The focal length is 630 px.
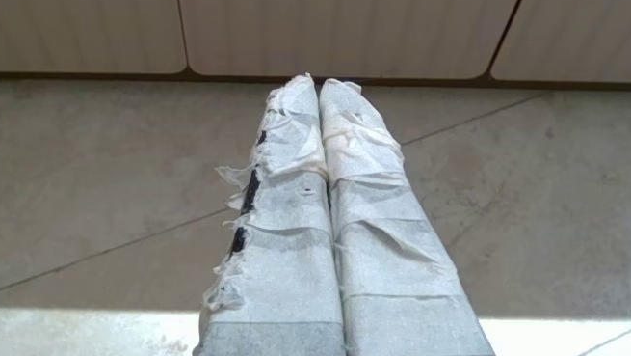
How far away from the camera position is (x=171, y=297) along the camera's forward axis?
784 mm

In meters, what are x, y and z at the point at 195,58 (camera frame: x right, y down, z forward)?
(-0.173, -0.170, 0.882)

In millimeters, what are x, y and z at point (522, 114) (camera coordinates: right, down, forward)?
(311, -97, 977)

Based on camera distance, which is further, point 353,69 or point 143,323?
point 353,69

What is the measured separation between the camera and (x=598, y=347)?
2.591 ft

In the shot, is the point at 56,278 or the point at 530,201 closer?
the point at 56,278

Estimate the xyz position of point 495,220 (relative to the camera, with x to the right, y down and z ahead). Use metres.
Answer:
(0.240, 0.056, 0.875)

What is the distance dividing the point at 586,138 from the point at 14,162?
83.3 centimetres

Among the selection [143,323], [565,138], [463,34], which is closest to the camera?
[143,323]

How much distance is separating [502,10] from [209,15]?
0.378 metres

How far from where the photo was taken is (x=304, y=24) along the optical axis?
32.68 inches

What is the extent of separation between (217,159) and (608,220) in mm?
541

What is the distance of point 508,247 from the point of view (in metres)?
0.855

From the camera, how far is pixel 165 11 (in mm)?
797

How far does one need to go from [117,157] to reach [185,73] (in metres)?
0.176

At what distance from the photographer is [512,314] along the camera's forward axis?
80.5 centimetres

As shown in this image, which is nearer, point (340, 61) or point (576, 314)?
point (576, 314)

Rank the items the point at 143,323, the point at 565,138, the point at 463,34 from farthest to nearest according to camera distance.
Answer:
the point at 565,138 > the point at 463,34 > the point at 143,323

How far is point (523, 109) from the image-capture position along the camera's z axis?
98.4 centimetres

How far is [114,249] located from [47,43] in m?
0.301

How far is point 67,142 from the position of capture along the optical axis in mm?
894

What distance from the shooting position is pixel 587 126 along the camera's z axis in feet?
3.190

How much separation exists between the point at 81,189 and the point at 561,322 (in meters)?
0.645
